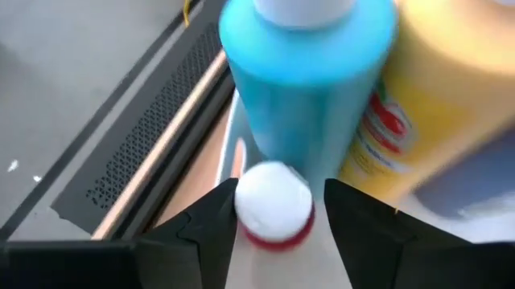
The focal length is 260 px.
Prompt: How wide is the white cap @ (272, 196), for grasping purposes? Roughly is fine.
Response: 3 cm

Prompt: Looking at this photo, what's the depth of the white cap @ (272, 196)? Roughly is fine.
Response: 9 cm

